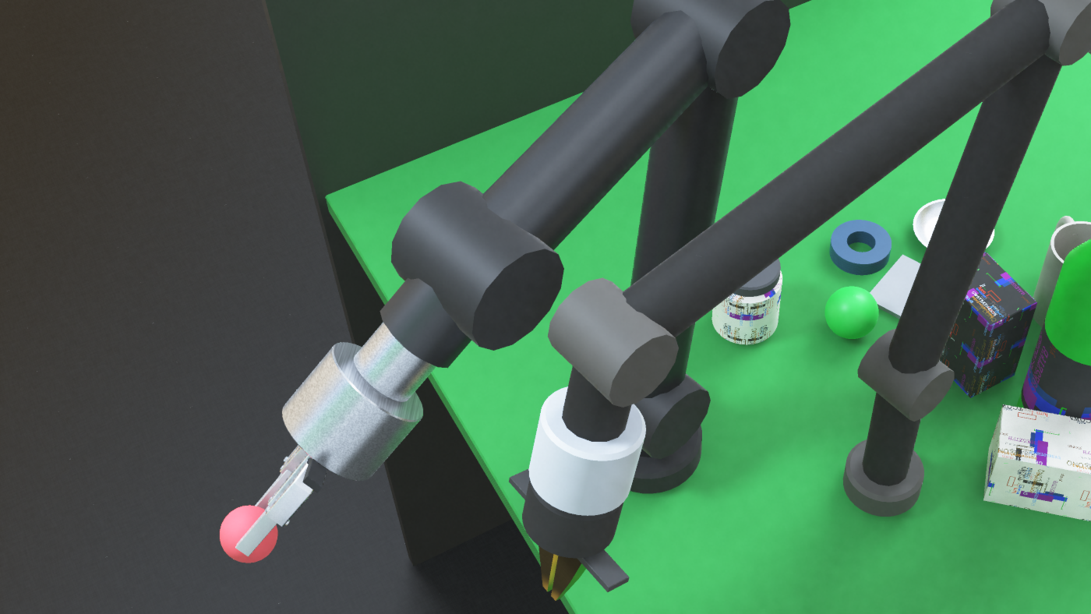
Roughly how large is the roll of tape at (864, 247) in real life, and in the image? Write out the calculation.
Physical span: about 6.8 cm
Opposite edges: (830, 247), (891, 247)
Apparent span = 891 - 830 = 61 px
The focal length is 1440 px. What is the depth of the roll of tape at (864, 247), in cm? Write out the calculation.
Distance = focal length * physical span / apparent span = 1440 * 6.8 / 61 = 160.5 cm
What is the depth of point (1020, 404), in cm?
145.8
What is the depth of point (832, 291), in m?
1.609
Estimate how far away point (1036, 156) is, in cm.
172.3
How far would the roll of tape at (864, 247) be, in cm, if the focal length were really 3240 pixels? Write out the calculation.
Distance = focal length * physical span / apparent span = 3240 * 6.8 / 61 = 361.2 cm
